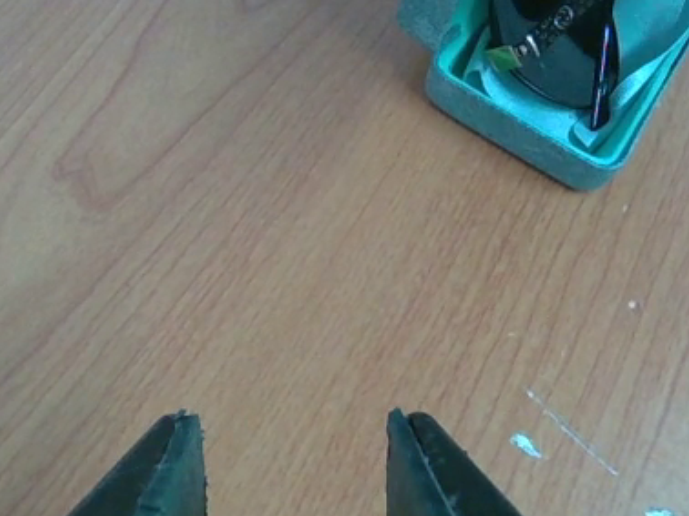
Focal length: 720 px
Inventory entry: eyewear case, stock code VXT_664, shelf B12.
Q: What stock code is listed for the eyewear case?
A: The listed stock code is VXT_664.
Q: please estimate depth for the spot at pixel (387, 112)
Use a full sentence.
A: In this image, the depth of the spot at pixel (387, 112) is roughly 23.1 centimetres.
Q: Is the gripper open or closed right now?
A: Open
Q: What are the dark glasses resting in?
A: An open teal case
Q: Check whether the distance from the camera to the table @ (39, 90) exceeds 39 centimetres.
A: no
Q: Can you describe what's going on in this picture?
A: A gripper's two dark fingers reach in from the bottom edge over a wood-grain surface. At the top right, an open teal case holds what look like dark-lensed sunglasses and a cloth. The surface has a few pale marks and a scratch near the lower right.
